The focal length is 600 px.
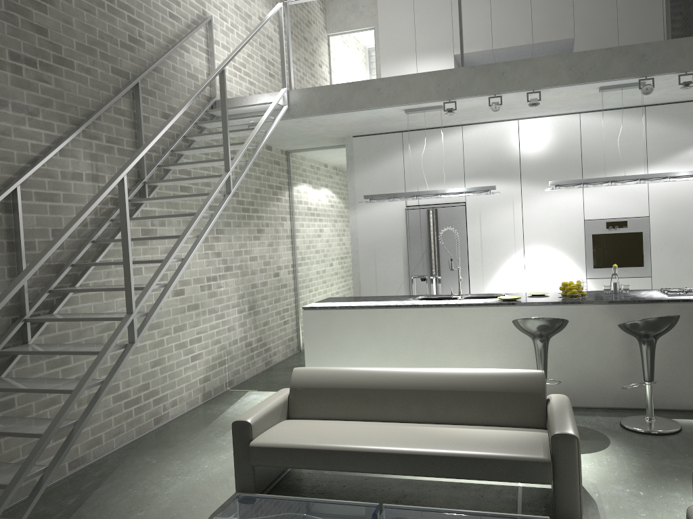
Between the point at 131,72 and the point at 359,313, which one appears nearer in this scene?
the point at 131,72

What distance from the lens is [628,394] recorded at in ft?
17.4

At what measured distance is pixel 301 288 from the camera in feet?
29.2

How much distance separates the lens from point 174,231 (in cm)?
595

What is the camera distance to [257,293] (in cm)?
771

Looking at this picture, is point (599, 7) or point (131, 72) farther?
point (599, 7)

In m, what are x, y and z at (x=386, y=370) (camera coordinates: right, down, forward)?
(0.29, 0.79, 4.27)

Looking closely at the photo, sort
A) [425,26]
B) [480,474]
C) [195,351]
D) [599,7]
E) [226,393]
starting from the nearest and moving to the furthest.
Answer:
1. [480,474]
2. [195,351]
3. [226,393]
4. [599,7]
5. [425,26]

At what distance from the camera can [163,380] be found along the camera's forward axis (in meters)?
5.68

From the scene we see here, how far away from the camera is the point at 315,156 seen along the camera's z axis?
873cm

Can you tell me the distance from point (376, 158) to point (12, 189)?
15.4ft

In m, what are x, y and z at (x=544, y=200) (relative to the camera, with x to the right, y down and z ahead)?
(2.39, -0.71, 7.24)

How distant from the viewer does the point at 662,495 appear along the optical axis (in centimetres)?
364

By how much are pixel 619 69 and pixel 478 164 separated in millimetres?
2157

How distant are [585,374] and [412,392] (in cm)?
213

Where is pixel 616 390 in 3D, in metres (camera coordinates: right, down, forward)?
(2.40, 1.17, 5.34)

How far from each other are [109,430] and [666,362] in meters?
4.76

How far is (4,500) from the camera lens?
2861mm

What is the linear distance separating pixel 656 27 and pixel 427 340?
20.6 feet

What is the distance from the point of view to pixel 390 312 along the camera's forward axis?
5902 mm

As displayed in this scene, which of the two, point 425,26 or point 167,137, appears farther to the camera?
point 425,26

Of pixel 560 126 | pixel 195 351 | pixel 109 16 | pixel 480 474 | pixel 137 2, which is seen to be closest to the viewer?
pixel 480 474

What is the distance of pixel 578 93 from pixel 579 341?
2.54m
